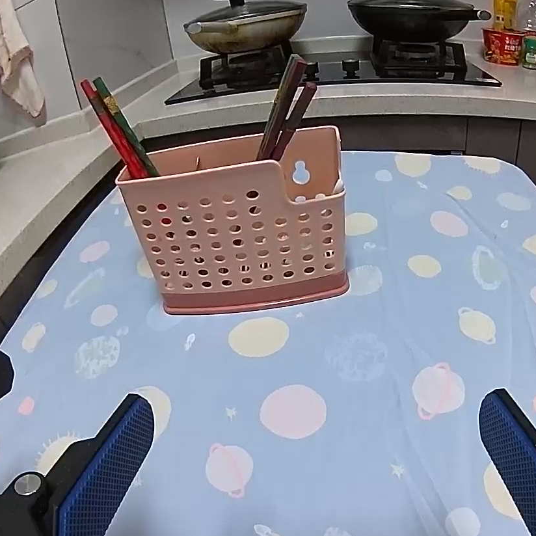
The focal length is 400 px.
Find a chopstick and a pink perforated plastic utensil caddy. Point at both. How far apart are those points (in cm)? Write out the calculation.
Chopstick: at (306, 96), depth ≈ 24.3 cm
Pink perforated plastic utensil caddy: at (237, 234), depth ≈ 32.5 cm
Difference in the image plane ≈ 10.0 cm
Depth difference = 32.5 − 24.3 = 8.2 cm
Straight-line distance = √(difference in the image plane² + depth difference²) = √(10.0² + 8.2²) = 12.9 cm
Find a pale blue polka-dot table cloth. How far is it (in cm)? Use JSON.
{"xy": [317, 525], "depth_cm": 22.4}
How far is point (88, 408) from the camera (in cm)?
29.4
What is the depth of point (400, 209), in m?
0.477
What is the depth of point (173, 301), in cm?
37.3
